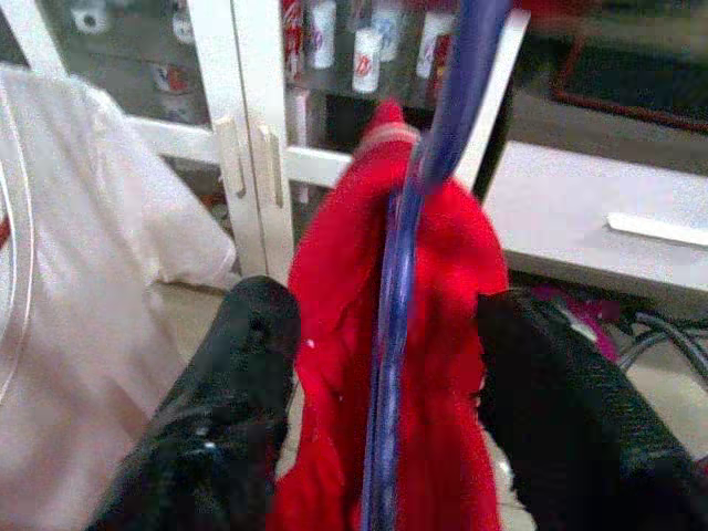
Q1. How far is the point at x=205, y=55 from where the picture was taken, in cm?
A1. Maybe 62.0 cm.

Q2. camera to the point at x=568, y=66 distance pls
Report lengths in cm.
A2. Around 59.4 cm.

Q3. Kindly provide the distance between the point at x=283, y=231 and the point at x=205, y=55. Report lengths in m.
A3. ~0.343 m

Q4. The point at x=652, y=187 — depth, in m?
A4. 0.625 m, roughly.

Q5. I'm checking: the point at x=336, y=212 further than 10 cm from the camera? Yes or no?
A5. yes

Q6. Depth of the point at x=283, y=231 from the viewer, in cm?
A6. Roughly 86.5 cm from the viewpoint.

